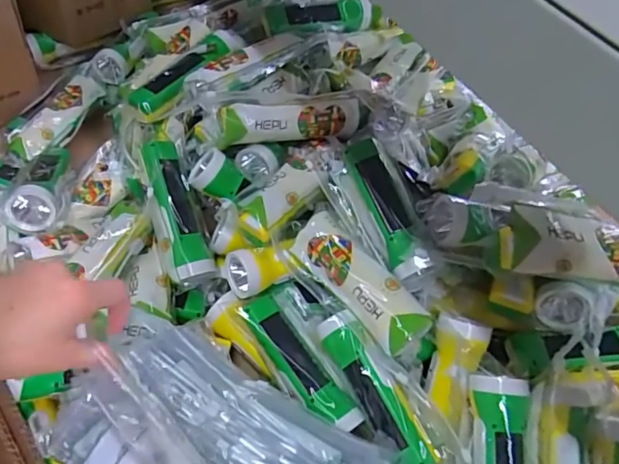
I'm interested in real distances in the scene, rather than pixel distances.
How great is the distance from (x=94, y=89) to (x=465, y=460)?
68.0 centimetres

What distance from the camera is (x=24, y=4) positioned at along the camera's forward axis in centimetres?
78.7

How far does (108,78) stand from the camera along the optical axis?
76.3cm

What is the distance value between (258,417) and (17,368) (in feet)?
0.75

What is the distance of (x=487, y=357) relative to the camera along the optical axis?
51.4 cm

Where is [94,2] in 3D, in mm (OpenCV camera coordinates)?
(-348, -371, 785)

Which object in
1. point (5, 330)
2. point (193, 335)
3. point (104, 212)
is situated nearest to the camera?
point (5, 330)

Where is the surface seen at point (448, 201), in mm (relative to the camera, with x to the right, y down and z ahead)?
(142, -31, 527)

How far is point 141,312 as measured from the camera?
50.3 cm

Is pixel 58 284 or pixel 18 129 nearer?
pixel 58 284

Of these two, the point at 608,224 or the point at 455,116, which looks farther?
the point at 455,116

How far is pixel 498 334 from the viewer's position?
56.6cm

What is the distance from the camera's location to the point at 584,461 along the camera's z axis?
0.46 metres

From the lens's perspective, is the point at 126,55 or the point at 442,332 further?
the point at 126,55

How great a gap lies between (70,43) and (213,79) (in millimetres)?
411

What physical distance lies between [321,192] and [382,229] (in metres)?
0.10

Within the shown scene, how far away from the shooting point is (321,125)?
0.60m

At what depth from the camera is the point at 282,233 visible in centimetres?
57.5

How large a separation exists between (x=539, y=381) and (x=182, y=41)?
0.64 meters

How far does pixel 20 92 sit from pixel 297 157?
1.426 ft

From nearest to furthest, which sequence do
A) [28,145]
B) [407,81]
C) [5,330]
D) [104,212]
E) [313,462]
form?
1. [5,330]
2. [313,462]
3. [104,212]
4. [28,145]
5. [407,81]

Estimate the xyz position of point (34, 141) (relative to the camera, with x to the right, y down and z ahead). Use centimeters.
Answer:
(-38.4, -12.6, 66.9)

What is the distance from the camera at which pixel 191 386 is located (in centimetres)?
45.2
